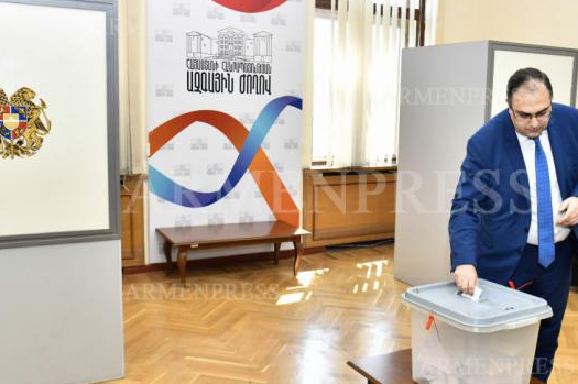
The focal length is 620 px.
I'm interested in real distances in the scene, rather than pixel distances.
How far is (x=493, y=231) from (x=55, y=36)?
7.51 feet

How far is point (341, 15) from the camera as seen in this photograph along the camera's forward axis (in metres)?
6.31

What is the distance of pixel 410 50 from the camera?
5111 mm

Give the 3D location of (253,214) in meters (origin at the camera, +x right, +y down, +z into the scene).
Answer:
(-0.34, 0.21, 6.06)

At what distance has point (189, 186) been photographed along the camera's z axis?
5733mm

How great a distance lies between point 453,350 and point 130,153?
12.8 feet

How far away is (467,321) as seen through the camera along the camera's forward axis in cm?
205

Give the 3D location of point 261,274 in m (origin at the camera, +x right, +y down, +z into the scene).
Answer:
(-0.25, 0.76, 5.72)

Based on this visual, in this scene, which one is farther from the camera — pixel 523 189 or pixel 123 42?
pixel 123 42

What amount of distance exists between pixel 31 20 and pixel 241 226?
309 centimetres

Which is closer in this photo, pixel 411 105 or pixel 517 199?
pixel 517 199

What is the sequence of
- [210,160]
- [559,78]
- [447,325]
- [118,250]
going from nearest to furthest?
1. [447,325]
2. [118,250]
3. [559,78]
4. [210,160]

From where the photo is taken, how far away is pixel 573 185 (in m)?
2.48

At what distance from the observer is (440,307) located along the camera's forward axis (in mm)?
2160

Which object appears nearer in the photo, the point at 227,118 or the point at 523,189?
the point at 523,189

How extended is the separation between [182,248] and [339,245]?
2.09 m

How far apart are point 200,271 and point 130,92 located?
171cm

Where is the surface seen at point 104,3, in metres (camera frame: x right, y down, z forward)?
(-0.93, -0.95, 3.19)

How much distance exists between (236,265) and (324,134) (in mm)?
1665

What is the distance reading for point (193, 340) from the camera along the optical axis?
411 centimetres

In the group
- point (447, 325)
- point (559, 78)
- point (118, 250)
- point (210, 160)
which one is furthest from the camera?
point (210, 160)

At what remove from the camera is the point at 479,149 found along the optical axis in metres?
2.45

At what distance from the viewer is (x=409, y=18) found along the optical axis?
6.78 m
